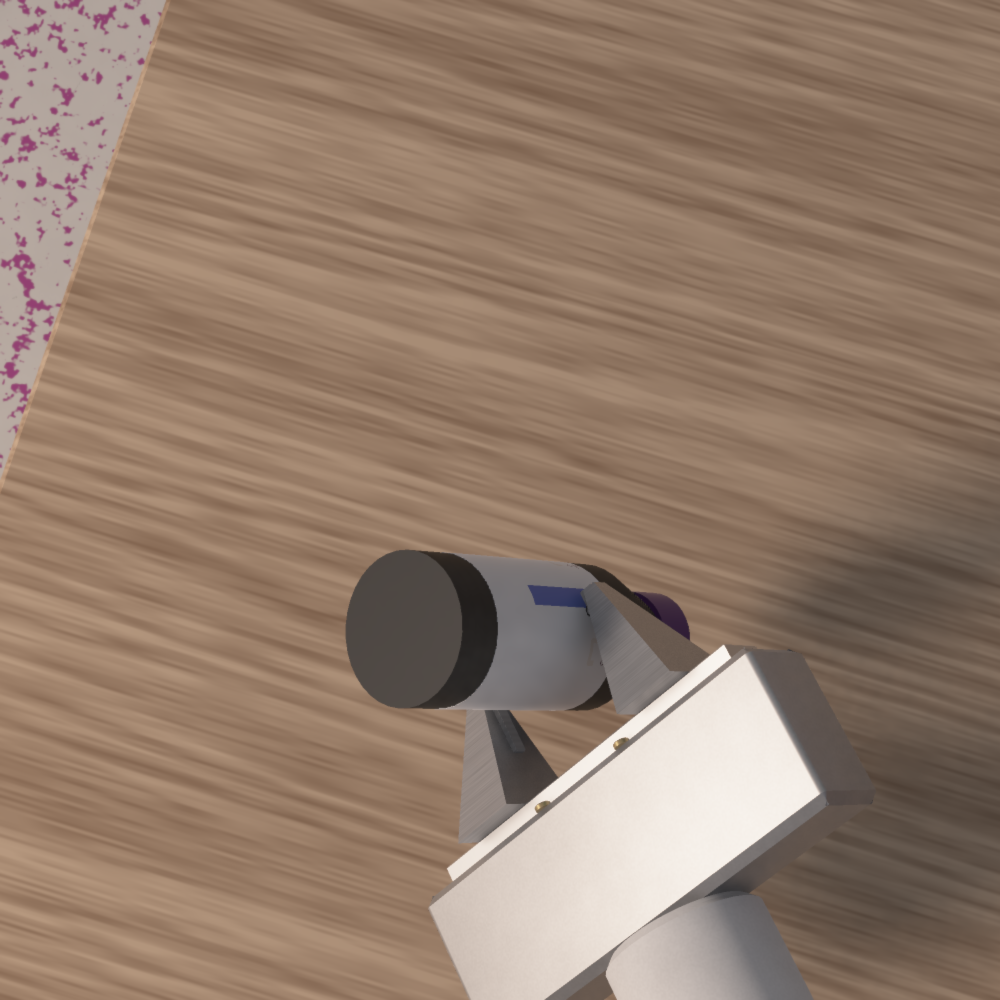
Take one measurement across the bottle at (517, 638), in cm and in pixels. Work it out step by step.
Real span ~ 4.3 cm
Endpoints: (516, 709), (519, 558)
Span in the image = sqrt((519 - 516)**2 + (709 - 558)**2) = 151 px
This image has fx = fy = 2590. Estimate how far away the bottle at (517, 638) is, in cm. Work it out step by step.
Depth = focal length * real span / span in the image = 2590 * 4.3 / 151 = 73.8 cm
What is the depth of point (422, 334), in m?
0.867
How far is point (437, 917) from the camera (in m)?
0.765
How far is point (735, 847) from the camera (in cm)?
69.8
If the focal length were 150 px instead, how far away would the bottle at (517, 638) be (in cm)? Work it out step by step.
Depth = focal length * real span / span in the image = 150 * 4.3 / 151 = 4.3 cm
